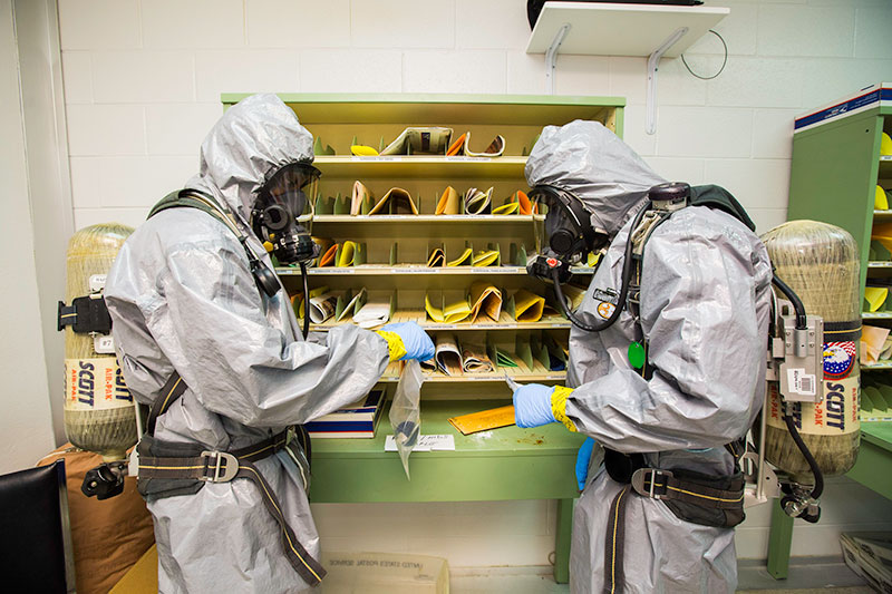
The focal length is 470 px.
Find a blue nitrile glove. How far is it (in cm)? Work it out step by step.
Pixel: (413, 340)
Opposite edges: (387, 324), (432, 357)
Apparent span = sqrt((432 - 387)^2 + (357 - 324)^2) = 56 px
Physical span: about 13.8 cm
Distance from the camera = focal length * physical span / apparent span = 470 * 13.8 / 56 = 115.8 cm
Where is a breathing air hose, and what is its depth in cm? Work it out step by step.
Pixel: (787, 417)
Opposite edges: (776, 274), (814, 519)
Apparent span = sqrt((814 - 776)^2 + (519 - 274)^2) = 248 px
Physical span: about 48.7 cm
Distance from the camera = focal length * physical span / apparent span = 470 * 48.7 / 248 = 92.3 cm
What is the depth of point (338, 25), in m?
1.54
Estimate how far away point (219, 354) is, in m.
0.83
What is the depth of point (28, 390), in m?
1.41
